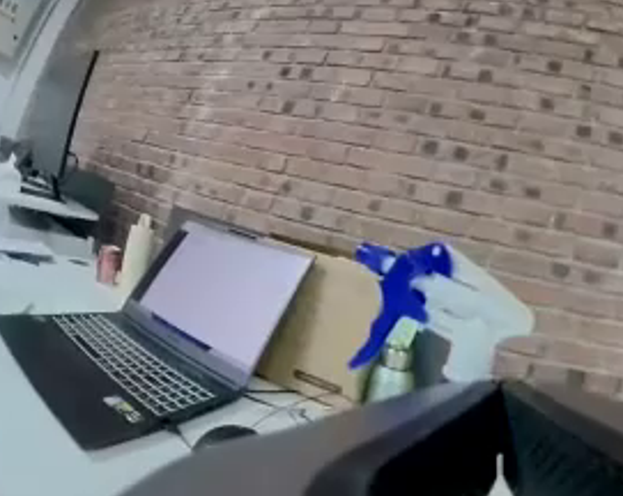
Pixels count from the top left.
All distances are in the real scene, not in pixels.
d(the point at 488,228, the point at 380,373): 0.383 meters.
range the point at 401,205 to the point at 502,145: 0.273 meters.
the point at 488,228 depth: 0.672 meters.
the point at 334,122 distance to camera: 0.887 meters.
